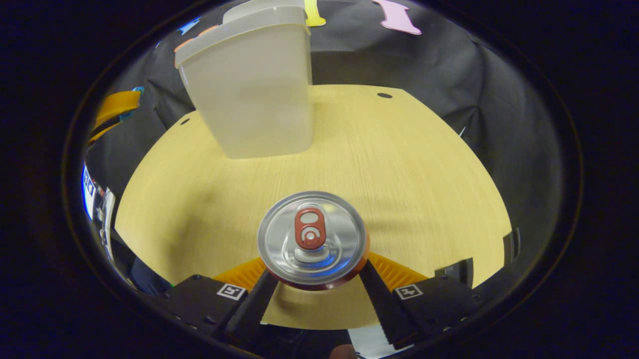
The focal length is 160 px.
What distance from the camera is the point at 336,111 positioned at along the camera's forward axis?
365 mm

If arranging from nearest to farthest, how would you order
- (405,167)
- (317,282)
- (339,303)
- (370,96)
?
1. (317,282)
2. (339,303)
3. (405,167)
4. (370,96)

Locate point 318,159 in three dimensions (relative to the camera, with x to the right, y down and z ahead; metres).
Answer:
(-0.003, -0.047, 0.260)

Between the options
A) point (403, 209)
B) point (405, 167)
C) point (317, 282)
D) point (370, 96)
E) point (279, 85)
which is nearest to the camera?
point (317, 282)

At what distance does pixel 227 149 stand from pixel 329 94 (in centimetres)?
39.0

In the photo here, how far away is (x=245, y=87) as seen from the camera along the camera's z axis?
6.07 inches

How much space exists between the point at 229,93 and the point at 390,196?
28.2cm

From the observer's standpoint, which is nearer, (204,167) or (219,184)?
(219,184)

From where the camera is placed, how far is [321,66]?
0.449m

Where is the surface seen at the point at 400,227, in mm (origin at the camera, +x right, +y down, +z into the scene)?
(102, 62, 178)

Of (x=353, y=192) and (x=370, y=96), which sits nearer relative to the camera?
(x=353, y=192)

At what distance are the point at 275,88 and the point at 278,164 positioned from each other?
0.141m

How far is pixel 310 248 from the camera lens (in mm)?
86

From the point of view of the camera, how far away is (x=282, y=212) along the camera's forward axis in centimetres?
10.3

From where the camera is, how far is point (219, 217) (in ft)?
0.661

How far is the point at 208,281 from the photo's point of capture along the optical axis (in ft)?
0.202

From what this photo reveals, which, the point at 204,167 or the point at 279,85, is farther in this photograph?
the point at 204,167

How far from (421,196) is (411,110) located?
0.346 meters

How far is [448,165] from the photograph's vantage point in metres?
0.233

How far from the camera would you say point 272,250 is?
0.091 metres

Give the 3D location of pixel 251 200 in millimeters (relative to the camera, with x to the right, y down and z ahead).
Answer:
(-102, 26, 218)

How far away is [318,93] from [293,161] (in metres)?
0.372

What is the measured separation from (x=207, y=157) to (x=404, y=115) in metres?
0.511
